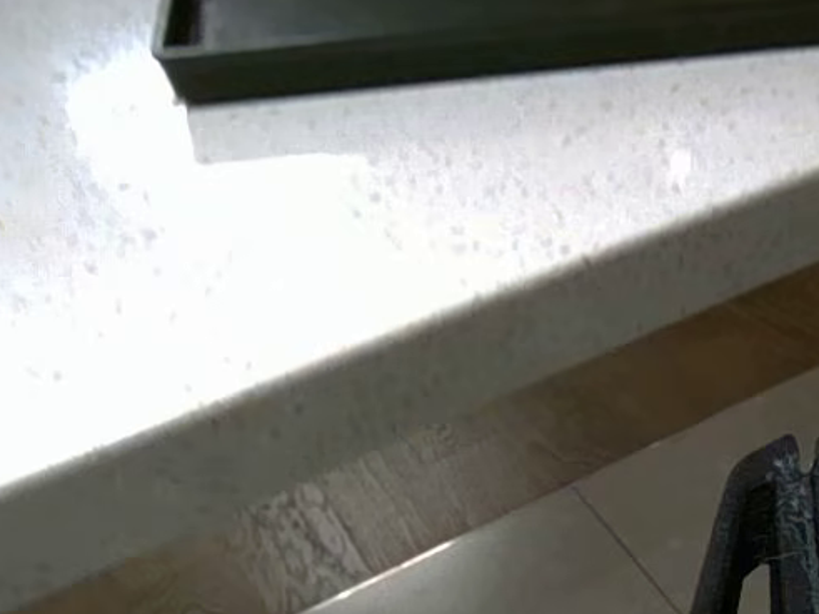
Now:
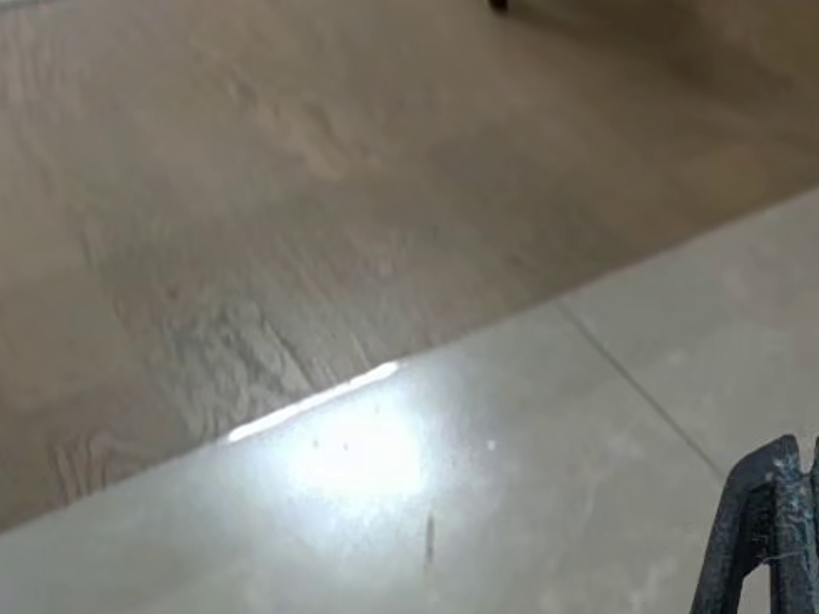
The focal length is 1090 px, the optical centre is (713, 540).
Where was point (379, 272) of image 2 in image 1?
[423, 457]
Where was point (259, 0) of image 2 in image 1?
hidden
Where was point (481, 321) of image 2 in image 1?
[510, 504]
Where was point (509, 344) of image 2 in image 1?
[534, 527]
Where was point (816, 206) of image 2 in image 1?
[798, 392]
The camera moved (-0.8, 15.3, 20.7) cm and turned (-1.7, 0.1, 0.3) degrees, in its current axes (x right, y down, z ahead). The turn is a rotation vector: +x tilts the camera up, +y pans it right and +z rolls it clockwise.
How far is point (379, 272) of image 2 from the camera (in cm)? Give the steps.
Match in image 1: (423, 457)
Lens distortion: small
Corrected for the turn = (423, 457) rotated by (1.7, -0.1, -0.3) degrees = (420, 426)
Shift in y = 426 - 272 = 154 px
Pixels from centre = 426 - 540 = -114 px
Depth = (focal length * move down - pixels from centre * move ahead) / shift = (1090 * 15.3 - (-114) * 20.7) / 154 = (16677 - (-2359.8)) / 154 = 19036.8 / 154 = 123.6 cm
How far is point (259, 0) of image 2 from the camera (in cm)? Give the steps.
Match in image 1: hidden, so can't triangulate
Depth by eye: about 163.5 cm
